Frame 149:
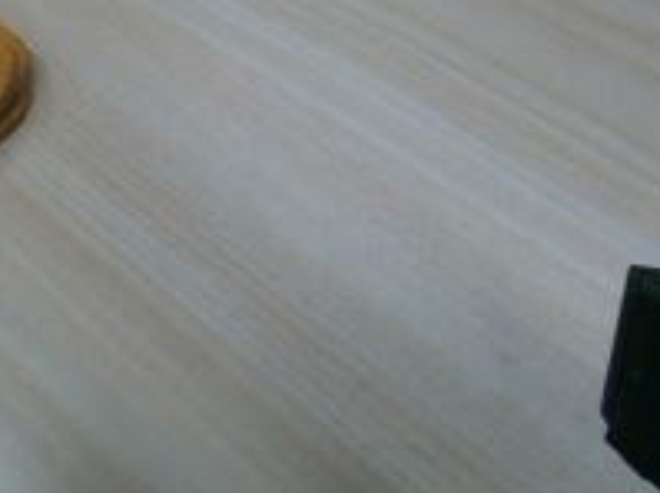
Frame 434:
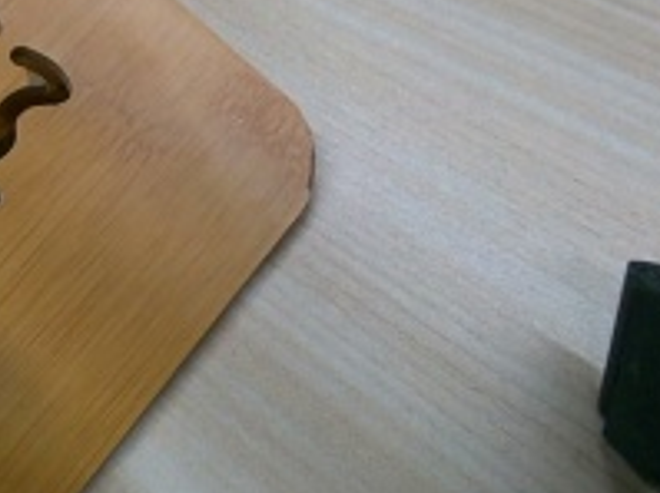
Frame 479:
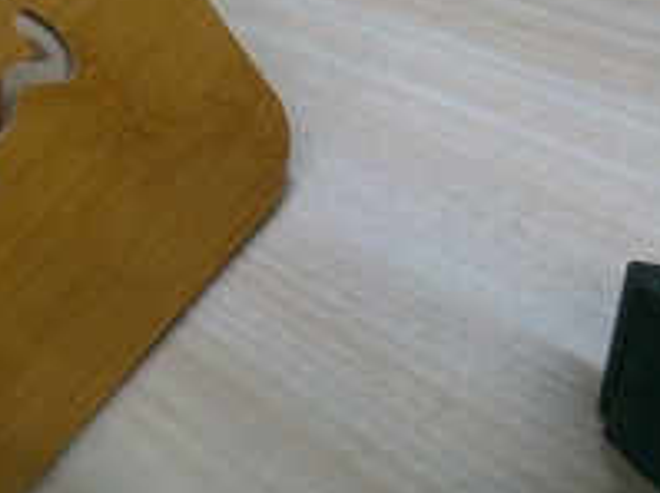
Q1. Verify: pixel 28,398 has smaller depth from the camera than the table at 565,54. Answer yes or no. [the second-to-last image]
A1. Yes.

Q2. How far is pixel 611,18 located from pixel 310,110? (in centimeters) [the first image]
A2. 7.7 cm

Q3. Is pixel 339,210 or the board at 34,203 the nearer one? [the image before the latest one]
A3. The board at 34,203 sits closer.

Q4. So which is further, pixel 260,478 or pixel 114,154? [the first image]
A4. The farther one is pixel 114,154.

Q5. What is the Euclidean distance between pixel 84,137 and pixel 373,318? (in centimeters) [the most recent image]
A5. It's about 5.2 cm.

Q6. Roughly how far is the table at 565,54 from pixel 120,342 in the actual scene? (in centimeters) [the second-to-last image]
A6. It comes to 9.3 cm.

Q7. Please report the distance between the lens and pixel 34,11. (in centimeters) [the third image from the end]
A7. The depth is 17.2 cm.

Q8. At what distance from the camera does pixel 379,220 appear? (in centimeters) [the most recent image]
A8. It's 12.1 cm away.

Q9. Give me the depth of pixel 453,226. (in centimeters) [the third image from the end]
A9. The camera is 15.8 cm from pixel 453,226.

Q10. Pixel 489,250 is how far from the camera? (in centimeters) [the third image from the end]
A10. Estimated at 15.7 cm.

